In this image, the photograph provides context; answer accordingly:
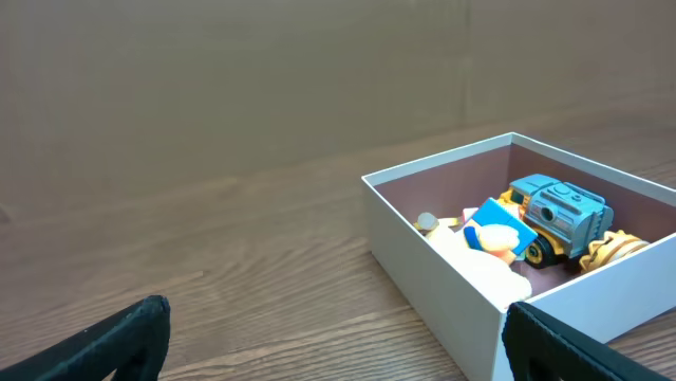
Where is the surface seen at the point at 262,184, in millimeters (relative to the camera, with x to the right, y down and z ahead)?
(-127, -10, 557)

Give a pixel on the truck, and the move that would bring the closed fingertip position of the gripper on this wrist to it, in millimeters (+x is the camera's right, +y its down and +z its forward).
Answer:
(559, 215), offset (186, -13, 193)

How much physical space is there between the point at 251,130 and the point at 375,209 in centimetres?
33.3

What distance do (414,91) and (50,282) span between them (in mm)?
586

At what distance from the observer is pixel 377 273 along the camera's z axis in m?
0.344

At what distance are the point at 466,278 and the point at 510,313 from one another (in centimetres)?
11.5

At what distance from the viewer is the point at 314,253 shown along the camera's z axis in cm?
38.7

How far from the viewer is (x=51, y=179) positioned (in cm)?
54.3

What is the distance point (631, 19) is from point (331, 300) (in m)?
0.744

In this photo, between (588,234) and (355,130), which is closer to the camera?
(588,234)

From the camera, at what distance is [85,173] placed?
21.61 inches

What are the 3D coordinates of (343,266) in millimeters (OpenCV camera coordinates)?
(3, 79, 360)

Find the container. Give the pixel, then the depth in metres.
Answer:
[424, 264], 0.252 metres

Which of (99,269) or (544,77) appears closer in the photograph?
(99,269)

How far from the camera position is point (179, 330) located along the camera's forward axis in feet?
1.031

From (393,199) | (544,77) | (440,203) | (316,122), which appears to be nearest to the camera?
(393,199)

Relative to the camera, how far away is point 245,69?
1.732 feet

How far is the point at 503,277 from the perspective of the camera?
0.247 metres

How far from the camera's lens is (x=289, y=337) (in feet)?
0.957
